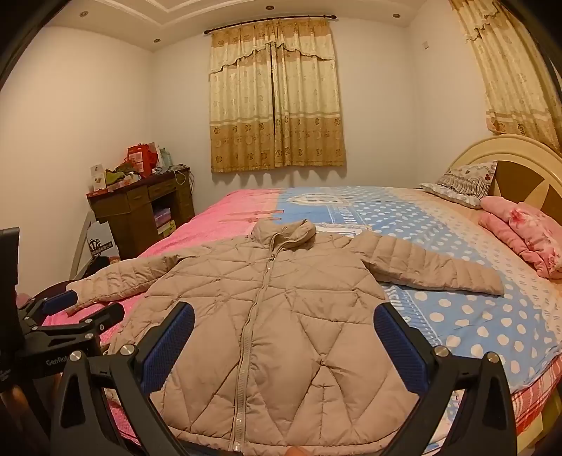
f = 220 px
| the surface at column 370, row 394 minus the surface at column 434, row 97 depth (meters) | -1.20 |
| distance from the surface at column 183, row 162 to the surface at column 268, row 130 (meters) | 1.14 |
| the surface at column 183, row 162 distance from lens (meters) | 2.37 |
